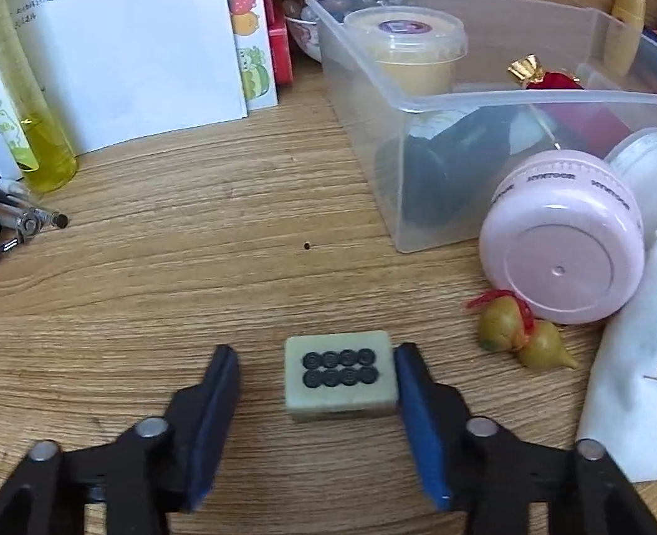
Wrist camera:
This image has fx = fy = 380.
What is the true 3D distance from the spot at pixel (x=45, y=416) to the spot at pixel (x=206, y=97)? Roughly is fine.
approx. 21 centimeters
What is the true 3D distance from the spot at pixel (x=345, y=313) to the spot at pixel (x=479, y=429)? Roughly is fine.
approx. 8 centimeters
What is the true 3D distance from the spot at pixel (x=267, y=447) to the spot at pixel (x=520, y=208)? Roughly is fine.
approx. 11 centimeters
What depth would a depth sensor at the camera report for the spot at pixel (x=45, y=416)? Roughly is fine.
approx. 12 centimeters
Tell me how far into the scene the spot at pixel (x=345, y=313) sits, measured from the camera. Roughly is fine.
approx. 14 centimeters
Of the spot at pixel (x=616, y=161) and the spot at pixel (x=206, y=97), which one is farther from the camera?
the spot at pixel (x=206, y=97)
